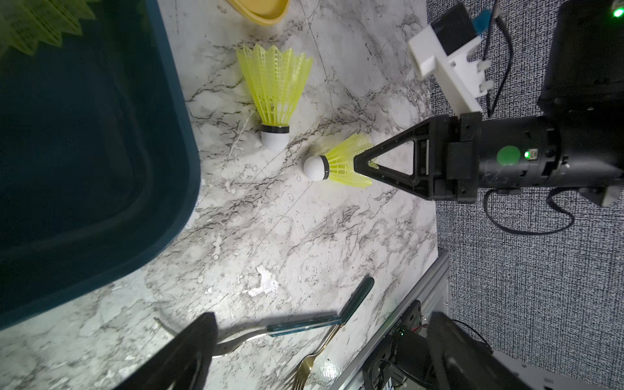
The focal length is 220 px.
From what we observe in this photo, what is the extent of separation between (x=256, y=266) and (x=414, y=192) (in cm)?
16.0

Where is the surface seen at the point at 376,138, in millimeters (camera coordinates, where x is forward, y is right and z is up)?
(347, 94, 90)

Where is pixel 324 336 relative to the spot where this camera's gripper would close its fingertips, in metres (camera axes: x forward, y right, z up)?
(0.191, 0.008, -0.118)

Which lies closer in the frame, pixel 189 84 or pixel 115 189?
pixel 115 189

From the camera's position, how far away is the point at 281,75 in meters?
0.178

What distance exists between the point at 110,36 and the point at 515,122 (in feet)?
0.916

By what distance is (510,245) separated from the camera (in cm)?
51.2

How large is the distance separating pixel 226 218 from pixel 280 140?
81mm

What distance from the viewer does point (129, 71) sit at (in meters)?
0.139

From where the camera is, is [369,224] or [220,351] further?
[369,224]

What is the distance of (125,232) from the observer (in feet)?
0.454

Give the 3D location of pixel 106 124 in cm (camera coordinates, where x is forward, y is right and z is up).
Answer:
(13.7, -13.3, 4.4)

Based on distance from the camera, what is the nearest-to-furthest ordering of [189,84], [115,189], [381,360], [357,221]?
[115,189]
[189,84]
[357,221]
[381,360]

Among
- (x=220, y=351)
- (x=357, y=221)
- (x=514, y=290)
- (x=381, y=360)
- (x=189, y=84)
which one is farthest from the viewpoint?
(x=514, y=290)

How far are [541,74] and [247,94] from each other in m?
0.559

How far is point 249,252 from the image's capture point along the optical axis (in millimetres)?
208

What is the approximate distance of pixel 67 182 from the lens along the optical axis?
0.418 ft

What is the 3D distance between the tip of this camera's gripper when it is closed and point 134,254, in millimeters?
95

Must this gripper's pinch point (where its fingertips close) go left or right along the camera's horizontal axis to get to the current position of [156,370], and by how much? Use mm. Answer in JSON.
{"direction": "left", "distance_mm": 47}

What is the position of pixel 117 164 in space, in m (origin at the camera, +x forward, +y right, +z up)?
(0.141, -0.130, 0.021)

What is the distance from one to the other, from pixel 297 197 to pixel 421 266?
381 millimetres

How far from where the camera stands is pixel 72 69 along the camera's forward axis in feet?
0.413

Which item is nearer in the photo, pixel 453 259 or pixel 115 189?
pixel 115 189

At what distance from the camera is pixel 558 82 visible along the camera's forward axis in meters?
0.153

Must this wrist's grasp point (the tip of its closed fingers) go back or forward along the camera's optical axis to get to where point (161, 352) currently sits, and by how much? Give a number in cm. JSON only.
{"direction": "back", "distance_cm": 2.6}

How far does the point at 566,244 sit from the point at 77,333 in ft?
2.386

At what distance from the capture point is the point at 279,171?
8.92 inches
